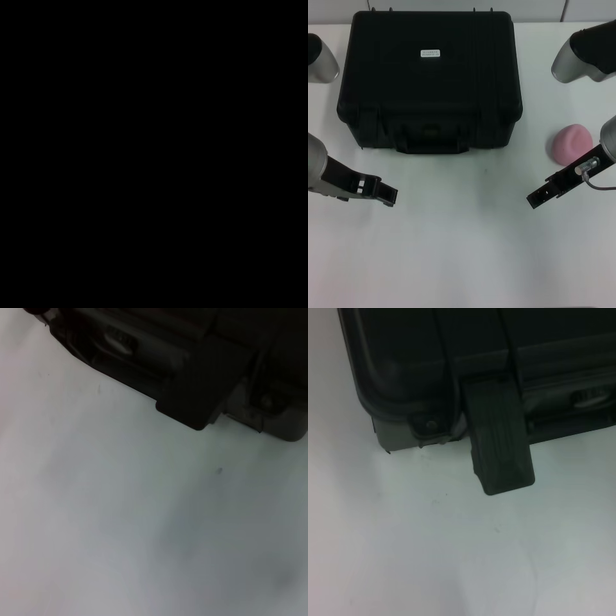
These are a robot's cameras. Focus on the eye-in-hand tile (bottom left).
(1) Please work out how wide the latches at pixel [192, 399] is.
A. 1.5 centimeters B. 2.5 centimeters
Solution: B. 2.5 centimeters
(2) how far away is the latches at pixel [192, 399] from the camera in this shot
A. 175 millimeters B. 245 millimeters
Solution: A. 175 millimeters
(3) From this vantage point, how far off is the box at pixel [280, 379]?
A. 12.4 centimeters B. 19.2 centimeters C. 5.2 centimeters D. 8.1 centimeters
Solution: B. 19.2 centimeters
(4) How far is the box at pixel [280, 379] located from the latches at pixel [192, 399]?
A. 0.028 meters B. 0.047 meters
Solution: B. 0.047 meters
